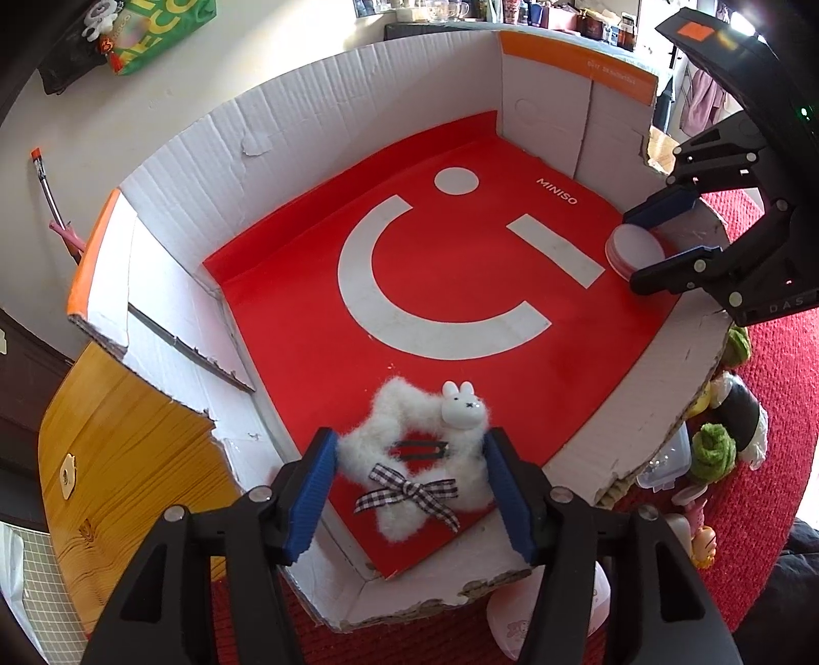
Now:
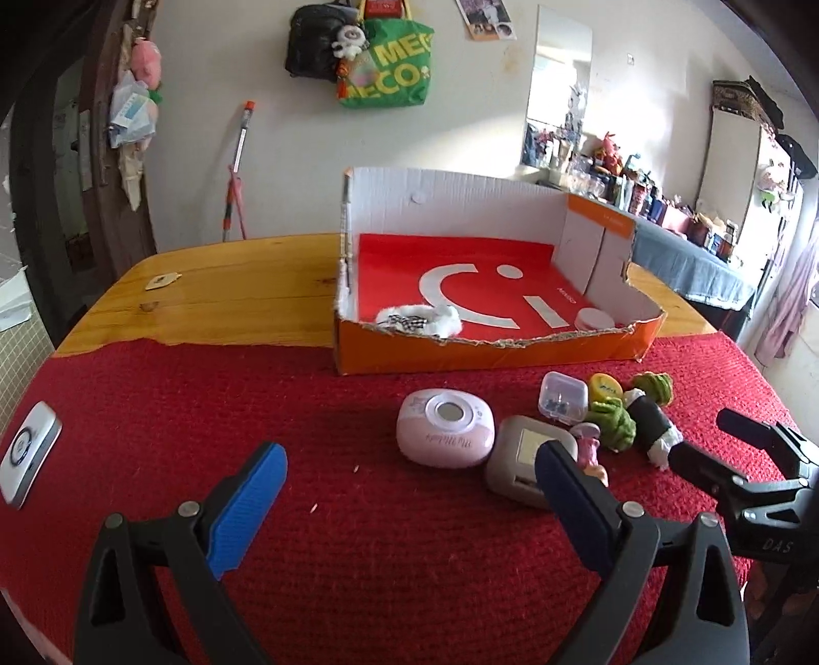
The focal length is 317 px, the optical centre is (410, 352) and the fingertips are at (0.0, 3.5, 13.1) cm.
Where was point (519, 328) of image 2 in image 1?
[550, 323]
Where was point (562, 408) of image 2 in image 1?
[660, 463]
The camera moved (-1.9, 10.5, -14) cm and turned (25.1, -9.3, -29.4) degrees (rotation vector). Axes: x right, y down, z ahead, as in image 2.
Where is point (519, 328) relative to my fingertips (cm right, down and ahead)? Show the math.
In image 1: (550, 323)
Lens distortion: small
Without the rotation = (550, 323) rotated by (-25.1, 9.3, 29.4) degrees = (592, 572)
Parallax in y = 572 − 328 = 244 px
Pixels from centre = 572 − 352 = 220 px
Depth = (focal length × move down − pixels from centre × move ahead) ÷ parallax = (317 × 10.5 − 220 × (-14)) ÷ 244 = (3328.5 − (-3080)) ÷ 244 = 6408.5 ÷ 244 = 26.3 cm
Right of the camera ≈ 9.4 cm
Down from the camera ≈ -2.1 cm
Offset = (right, down, depth) − fingertips = (9.4, -2.1, 26.3) − (0.0, 3.5, 13.1) = (9.4, -5.6, 13.2) cm
Between the fingers? no
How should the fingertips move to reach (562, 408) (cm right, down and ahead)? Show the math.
In image 1: (660, 463)
Lens distortion: too large to triangulate
Estimated depth ≈ 18.4 cm
Right of the camera ≈ 9.7 cm
Down from the camera ≈ 3.6 cm
Offset = (right, down, depth) − fingertips = (9.7, 3.6, 18.4) − (0.0, 3.5, 13.1) = (9.7, 0.1, 5.3) cm
Between the fingers? no
